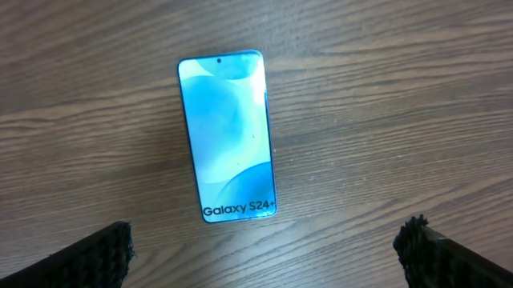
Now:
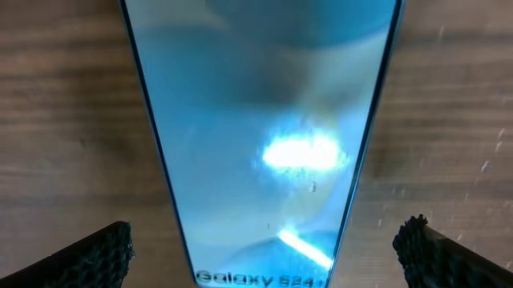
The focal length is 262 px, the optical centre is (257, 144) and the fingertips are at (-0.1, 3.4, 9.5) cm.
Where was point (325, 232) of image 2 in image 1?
[264, 162]
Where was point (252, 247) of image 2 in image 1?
[231, 182]
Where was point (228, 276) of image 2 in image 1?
[221, 209]
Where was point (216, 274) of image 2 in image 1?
[215, 209]
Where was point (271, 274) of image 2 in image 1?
[244, 201]
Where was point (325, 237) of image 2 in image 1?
[265, 166]
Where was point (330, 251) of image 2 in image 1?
[270, 176]
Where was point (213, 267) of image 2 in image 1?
[213, 203]
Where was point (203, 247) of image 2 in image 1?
[207, 185]
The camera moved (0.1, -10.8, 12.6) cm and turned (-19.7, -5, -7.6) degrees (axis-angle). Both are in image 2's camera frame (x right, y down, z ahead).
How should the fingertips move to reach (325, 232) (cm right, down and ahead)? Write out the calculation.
Match in image 1: (264, 162)
Lens distortion: small
With the camera's turn undone = (264, 162) rotated by (19.7, 5, 7.6) degrees = (291, 72)
Disparity in y = 72 - 232 = -160 px
Pixels from centre = 72 - 144 = -72 px
Depth = (focal length · move down - pixels from centre · move ahead) / disparity = (262 · (-10.8) - (-72) · 12.6) / (-160) = (-2829.6 - (-907.2)) / (-160) = -1922.4 / (-160) = 12.0 cm
Right of the camera = (x - centre x) · depth / focal length = (325 - 257) · 12.0 / 262 = 3.1 cm
Down from the camera = (y - centre y) · depth / focal length = (232 - 144) · 12.0 / 262 = 4.0 cm
From the fingertips = (right, down, depth) - fingertips = (3.1, 4.0, 12.0) - (-0.1, 3.4, 9.5) = (3.2, 0.6, 2.5) cm
Between the fingers? no
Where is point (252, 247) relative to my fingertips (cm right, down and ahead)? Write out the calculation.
Match in image 1: (231, 182)
Lens distortion: small
With the camera's turn undone = (231, 182) rotated by (19.7, 5, 7.6) degrees = (255, 89)
Disparity in y = 89 - 247 = -158 px
Pixels from centre = 89 - 144 = -55 px
Depth = (focal length · move down - pixels from centre · move ahead) / disparity = (262 · (-10.8) - (-55) · 12.6) / (-158) = (-2829.6 - (-693)) / (-158) = -2136.6 / (-158) = 13.5 cm
Right of the camera = (x - centre x) · depth / focal length = (252 - 257) · 13.5 / 262 = -0.3 cm
Down from the camera = (y - centre y) · depth / focal length = (247 - 144) · 13.5 / 262 = 5.3 cm
From the fingertips = (right, down, depth) - fingertips = (-0.3, 5.3, 13.5) - (-0.1, 3.4, 9.5) = (-0.2, 1.9, 4.0) cm
Between the fingers? no
